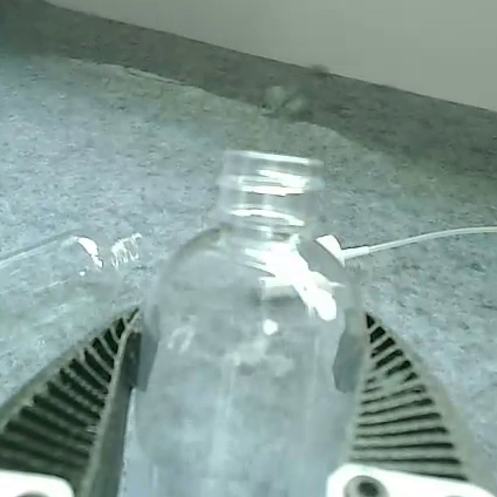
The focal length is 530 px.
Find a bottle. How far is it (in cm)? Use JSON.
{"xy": [249, 385], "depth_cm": 9.1}
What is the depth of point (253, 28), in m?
0.505
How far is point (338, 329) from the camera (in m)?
0.091
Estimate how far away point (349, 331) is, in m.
0.094
